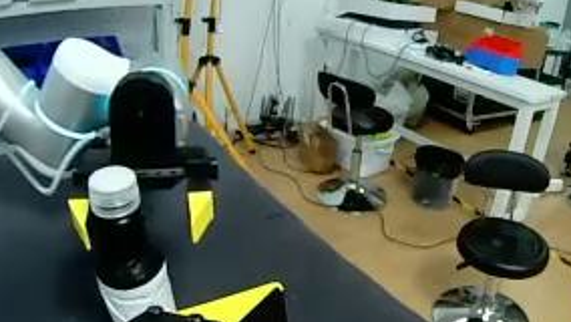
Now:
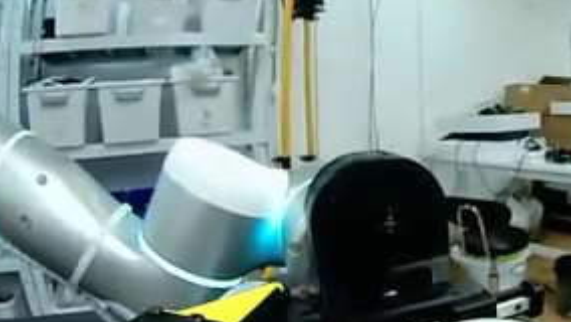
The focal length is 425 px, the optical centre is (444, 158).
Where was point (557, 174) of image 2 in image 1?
[433, 69]
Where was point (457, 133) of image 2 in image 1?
[353, 13]
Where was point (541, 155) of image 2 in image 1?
[423, 49]
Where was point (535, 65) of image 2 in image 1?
out of view
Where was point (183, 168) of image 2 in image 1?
[64, 62]
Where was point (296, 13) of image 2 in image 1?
out of view
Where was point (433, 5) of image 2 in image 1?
out of view
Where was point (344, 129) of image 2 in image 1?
out of view
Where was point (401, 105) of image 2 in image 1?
out of view
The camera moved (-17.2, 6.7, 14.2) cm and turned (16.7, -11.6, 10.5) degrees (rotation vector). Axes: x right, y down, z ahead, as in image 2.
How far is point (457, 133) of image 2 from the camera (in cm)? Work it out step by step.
In image 1: (353, 13)
Lens distortion: too large to triangulate
Depth by eye ≈ 215.2 cm
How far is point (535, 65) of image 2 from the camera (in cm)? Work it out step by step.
In image 1: out of view, so can't triangulate
Depth by eye ≈ 302.6 cm
